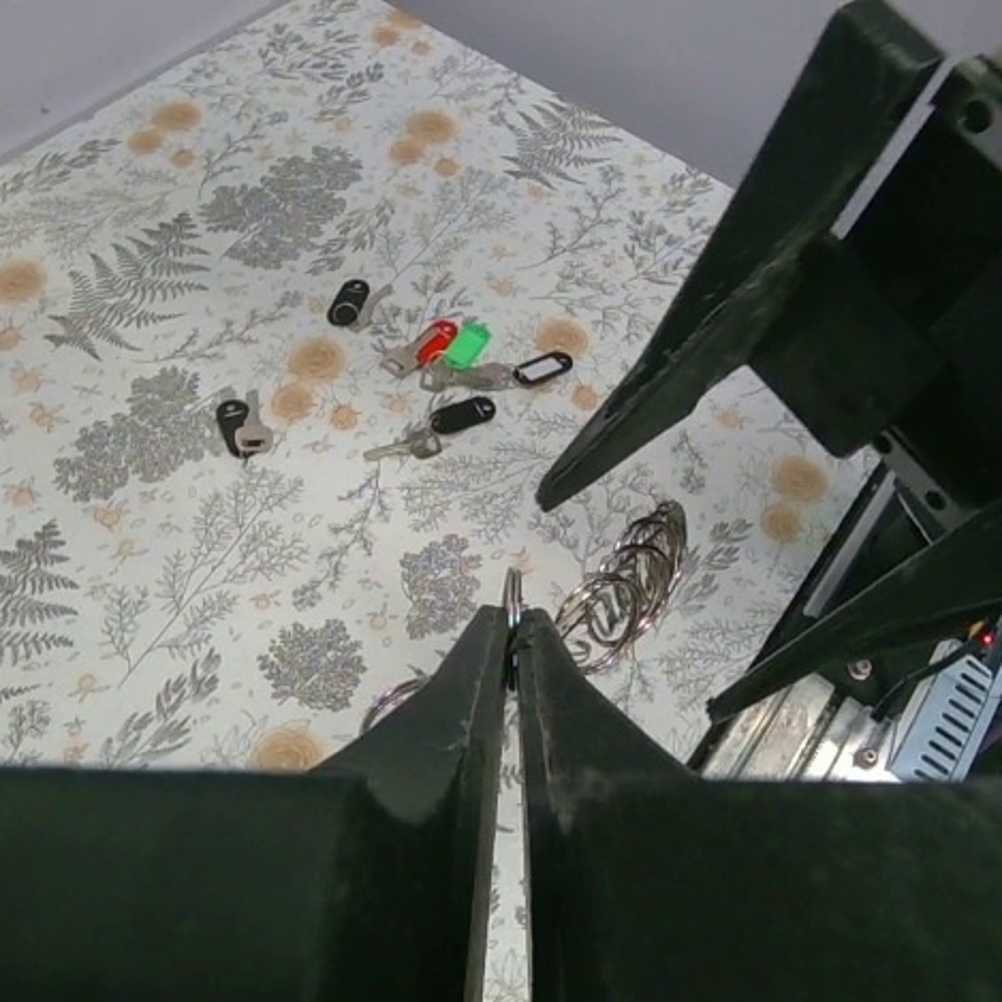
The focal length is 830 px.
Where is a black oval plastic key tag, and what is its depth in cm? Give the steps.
Position in the image: (477, 411)
Edge pixels: (430, 426), (495, 405)
Size in the image = √((495 - 430)² + (426 - 405)²) = 68 px
Physical size ≈ 4.9 cm
Distance from the camera = focal length × physical size / size in the image = 830 × 4.9 / 68 = 59.8 cm
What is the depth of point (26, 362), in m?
0.581
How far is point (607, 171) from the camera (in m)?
0.729
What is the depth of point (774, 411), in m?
0.616
